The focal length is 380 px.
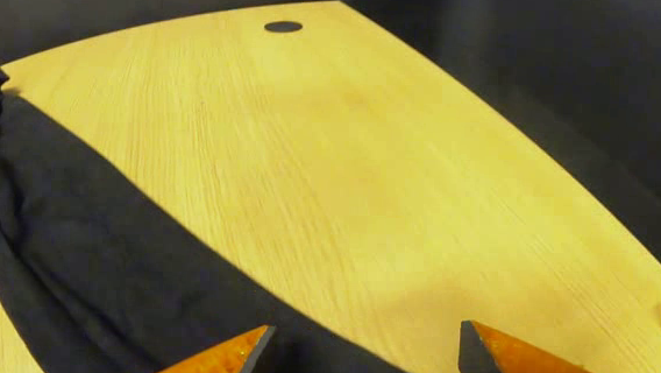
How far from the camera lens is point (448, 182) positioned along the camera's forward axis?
0.869 feet

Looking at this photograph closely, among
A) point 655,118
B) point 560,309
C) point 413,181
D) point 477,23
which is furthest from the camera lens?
point 477,23

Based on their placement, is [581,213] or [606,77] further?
[606,77]

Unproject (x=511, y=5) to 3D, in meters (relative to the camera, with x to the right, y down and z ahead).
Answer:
(0.367, -0.437, 0.657)

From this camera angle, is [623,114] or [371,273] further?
[623,114]

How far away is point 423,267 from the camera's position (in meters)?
0.20

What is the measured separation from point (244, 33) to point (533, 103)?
0.61m

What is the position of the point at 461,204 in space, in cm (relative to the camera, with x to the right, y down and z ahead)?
(8.8, 1.3, 24.7)

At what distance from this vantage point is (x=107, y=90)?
365 millimetres

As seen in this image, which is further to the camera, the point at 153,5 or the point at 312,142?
the point at 153,5

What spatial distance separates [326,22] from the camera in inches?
22.03

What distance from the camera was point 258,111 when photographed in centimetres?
32.6

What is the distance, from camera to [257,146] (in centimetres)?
28.5

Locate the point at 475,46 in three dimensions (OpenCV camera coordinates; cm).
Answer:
(32.5, -37.1, 78.4)

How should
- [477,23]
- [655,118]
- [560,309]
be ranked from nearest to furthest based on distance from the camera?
[560,309], [655,118], [477,23]

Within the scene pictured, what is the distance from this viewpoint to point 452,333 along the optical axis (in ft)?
0.56

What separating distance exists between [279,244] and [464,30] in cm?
79.9

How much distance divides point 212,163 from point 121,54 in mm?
342

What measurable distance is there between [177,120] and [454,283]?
0.27m

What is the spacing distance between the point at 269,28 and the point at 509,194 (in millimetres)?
441

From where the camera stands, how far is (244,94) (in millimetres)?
352

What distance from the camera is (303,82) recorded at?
377 mm

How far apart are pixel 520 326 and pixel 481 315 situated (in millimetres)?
24
